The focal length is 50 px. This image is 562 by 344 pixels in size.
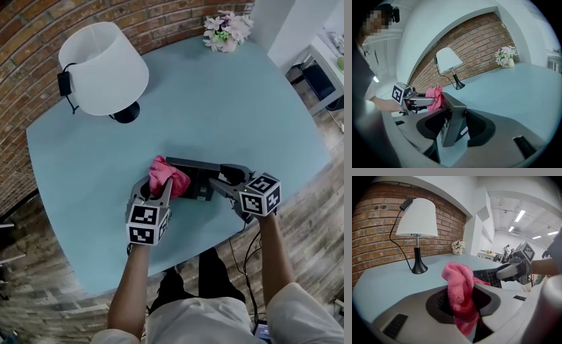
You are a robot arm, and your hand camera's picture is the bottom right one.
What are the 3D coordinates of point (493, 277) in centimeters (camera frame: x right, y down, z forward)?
(11.4, 5.5, 13.9)

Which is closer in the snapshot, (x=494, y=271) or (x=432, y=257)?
(x=494, y=271)

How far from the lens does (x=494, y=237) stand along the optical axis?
379.0cm

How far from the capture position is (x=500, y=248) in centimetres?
368.3

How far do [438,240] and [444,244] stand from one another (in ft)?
0.305

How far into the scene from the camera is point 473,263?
18.16 inches

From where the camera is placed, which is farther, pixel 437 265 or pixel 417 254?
pixel 437 265

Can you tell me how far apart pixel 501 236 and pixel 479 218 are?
4557mm

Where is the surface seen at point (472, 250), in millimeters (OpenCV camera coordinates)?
(269, -164, 878)

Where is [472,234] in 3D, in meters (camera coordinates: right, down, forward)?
(0.249, -0.417, 0.759)

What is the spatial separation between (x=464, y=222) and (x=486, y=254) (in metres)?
0.779

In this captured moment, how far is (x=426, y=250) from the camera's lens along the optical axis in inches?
18.93

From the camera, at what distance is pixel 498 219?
2.293 meters

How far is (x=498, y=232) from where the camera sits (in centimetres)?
346.6

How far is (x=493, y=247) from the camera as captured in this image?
400.9cm

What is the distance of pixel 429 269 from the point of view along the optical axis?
296 mm

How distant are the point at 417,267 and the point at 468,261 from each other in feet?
1.376

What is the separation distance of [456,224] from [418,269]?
0.735 meters

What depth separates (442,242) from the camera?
598mm

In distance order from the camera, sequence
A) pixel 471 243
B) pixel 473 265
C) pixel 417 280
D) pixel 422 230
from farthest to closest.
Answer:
pixel 471 243
pixel 473 265
pixel 417 280
pixel 422 230

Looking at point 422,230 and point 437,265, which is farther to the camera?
point 437,265

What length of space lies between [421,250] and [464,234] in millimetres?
709

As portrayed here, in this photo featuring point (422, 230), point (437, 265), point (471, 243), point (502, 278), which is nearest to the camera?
point (502, 278)
